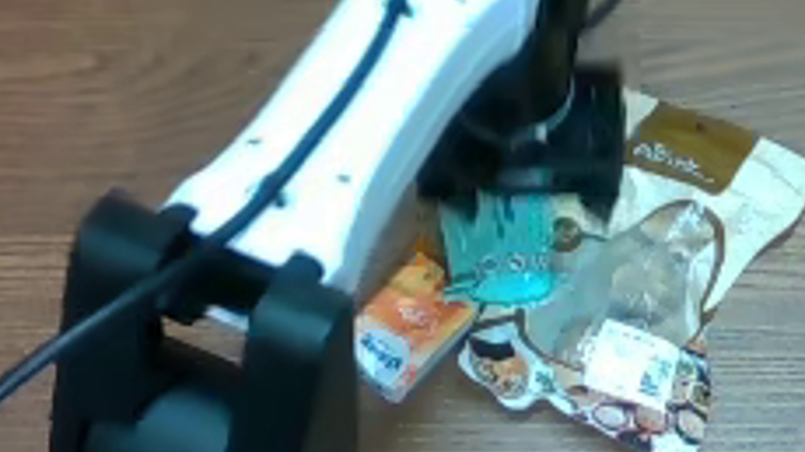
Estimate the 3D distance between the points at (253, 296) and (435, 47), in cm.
11.2
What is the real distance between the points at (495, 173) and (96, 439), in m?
0.28
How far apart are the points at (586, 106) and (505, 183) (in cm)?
5.5
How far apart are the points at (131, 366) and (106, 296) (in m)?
0.03
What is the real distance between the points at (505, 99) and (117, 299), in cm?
26.6
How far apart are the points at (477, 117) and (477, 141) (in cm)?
2.4
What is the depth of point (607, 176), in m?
0.79
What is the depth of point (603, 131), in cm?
77.9
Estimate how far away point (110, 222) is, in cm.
51.2
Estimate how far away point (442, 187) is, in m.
0.80
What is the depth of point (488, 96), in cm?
73.4
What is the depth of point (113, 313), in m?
0.51
